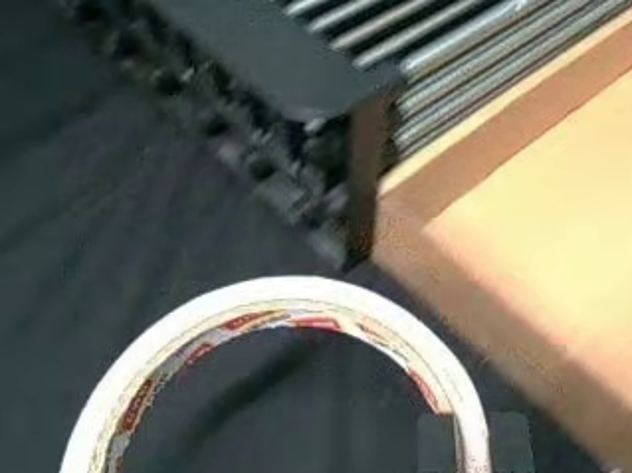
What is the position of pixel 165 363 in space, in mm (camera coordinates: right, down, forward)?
(-35, 30, 194)

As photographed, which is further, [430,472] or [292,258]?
[292,258]

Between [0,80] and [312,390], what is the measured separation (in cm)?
20.2

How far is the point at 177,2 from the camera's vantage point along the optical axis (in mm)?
249

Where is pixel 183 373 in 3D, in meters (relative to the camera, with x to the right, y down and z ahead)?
(-0.042, 0.044, 0.268)

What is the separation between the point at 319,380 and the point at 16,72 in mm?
201

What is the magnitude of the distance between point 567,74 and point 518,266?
0.087 meters

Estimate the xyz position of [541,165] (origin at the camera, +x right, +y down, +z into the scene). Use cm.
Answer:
(9.5, -3.0, 31.8)

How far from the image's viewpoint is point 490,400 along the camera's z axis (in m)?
0.256

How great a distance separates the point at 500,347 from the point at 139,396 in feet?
0.408

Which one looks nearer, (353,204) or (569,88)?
(353,204)

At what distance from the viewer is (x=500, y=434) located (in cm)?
16.7

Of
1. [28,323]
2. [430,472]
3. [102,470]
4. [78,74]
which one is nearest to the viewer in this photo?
[430,472]

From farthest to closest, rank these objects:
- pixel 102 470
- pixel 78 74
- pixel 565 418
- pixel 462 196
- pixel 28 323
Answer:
pixel 78 74, pixel 462 196, pixel 28 323, pixel 565 418, pixel 102 470

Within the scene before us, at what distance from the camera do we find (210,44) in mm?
237

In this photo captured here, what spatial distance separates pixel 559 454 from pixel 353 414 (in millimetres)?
68

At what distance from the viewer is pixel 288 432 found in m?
0.253

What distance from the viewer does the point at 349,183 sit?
0.254 meters

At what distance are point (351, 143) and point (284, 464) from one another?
0.330 feet

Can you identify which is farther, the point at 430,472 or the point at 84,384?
the point at 84,384

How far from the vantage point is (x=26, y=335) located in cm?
27.8

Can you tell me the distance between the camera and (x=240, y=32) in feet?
0.784

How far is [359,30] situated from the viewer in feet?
1.172
